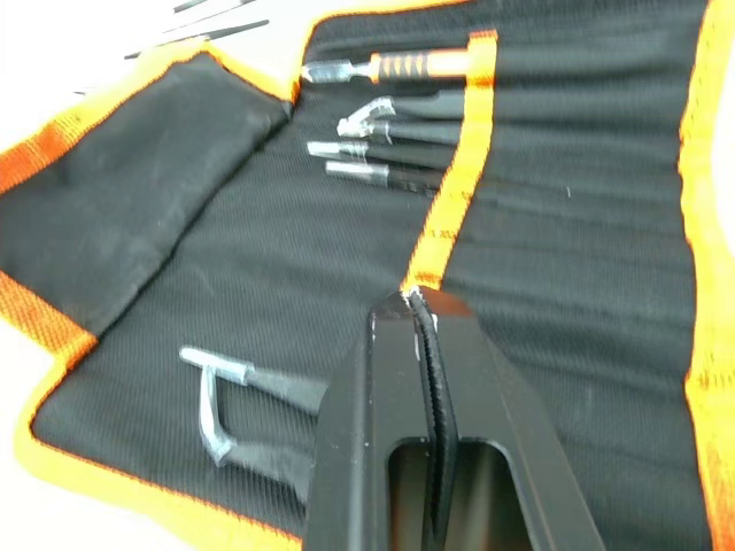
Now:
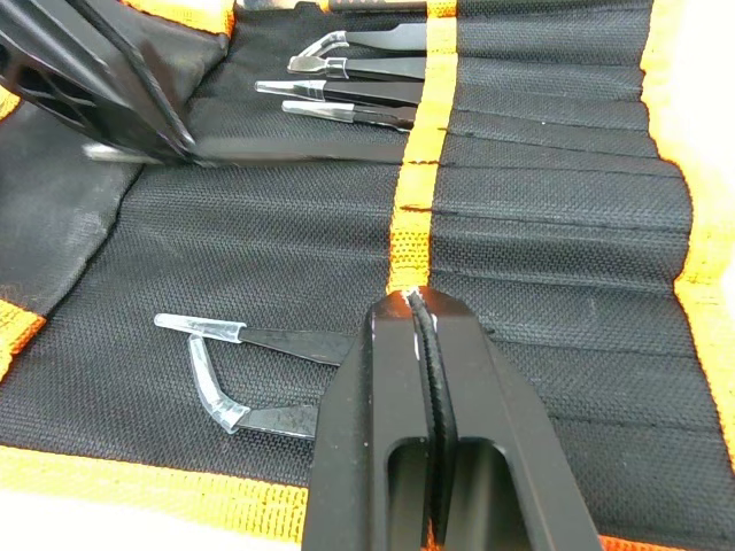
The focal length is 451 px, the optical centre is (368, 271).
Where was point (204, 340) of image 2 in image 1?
[216, 377]
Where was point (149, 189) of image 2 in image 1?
[204, 232]
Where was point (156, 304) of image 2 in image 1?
[186, 337]
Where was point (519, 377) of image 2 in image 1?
on the gripper
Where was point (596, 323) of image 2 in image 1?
[590, 415]
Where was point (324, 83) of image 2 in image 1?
[367, 146]
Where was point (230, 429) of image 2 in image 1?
[218, 461]
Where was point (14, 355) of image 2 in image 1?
[68, 367]
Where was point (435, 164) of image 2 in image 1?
[455, 231]
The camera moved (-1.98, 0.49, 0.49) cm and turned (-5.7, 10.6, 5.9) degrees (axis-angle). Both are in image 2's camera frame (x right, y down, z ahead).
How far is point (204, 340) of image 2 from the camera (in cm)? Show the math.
Match in image 1: (216, 377)
Lens distortion: small
With the camera's turn undone = (216, 377) rotated by (5.7, -10.6, -5.9) degrees = (131, 358)
Shift in x = 131 - 204 = -73 px
Pixels from centre = 131 - 368 = -237 px
Depth = (focal length × move right - pixels from centre × move ahead) / shift = (451 × (-1.98) - (-237) × 0.49) / (-73) = (-892.98 - (-116.13)) / (-73) = -776.85 / (-73) = 10.6 cm
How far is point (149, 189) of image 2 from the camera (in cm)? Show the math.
Match in image 1: (204, 232)
Lens distortion: small
With the camera's turn undone = (204, 232) rotated by (5.7, -10.6, -5.9) degrees = (93, 204)
Shift in x = 93 - 149 = -56 px
Pixels from centre = 93 - 368 = -275 px
Depth = (focal length × move right - pixels from centre × move ahead) / shift = (451 × (-1.98) - (-275) × 0.49) / (-56) = (-892.98 - (-134.75)) / (-56) = -758.23 / (-56) = 13.5 cm
